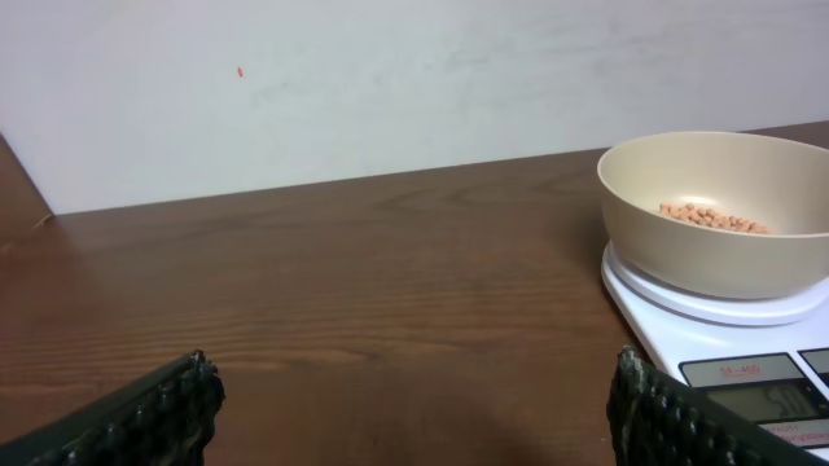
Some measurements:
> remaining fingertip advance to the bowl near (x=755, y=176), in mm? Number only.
250
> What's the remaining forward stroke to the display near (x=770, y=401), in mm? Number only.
97
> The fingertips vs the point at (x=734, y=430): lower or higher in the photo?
higher
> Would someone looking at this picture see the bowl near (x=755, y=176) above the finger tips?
yep
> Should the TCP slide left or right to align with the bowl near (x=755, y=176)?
right
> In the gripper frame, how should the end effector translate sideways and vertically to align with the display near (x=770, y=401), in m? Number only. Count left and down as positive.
(-0.20, 0.11)
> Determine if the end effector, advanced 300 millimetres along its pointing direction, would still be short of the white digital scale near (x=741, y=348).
nope
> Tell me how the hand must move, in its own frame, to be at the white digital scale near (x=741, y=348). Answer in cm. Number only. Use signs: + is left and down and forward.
(-20, 11, 13)
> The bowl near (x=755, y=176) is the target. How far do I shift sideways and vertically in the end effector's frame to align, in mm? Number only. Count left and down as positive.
(-271, 33)
